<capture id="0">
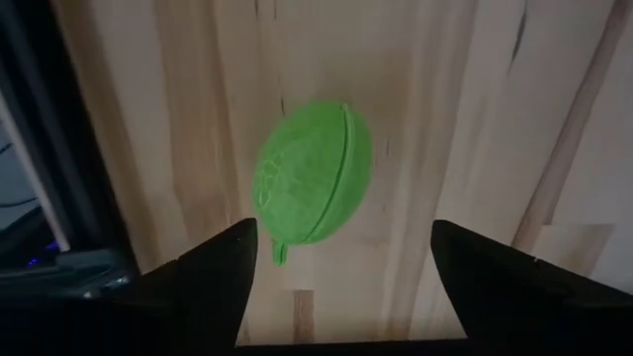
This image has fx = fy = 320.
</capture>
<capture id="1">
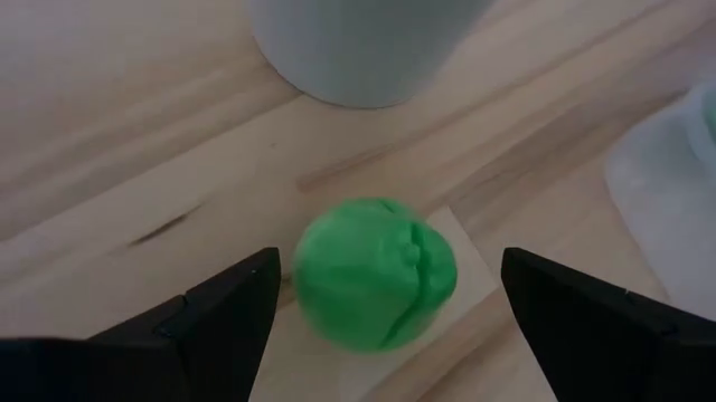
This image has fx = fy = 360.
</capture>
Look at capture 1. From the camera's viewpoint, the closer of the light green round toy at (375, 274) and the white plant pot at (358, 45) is the light green round toy.
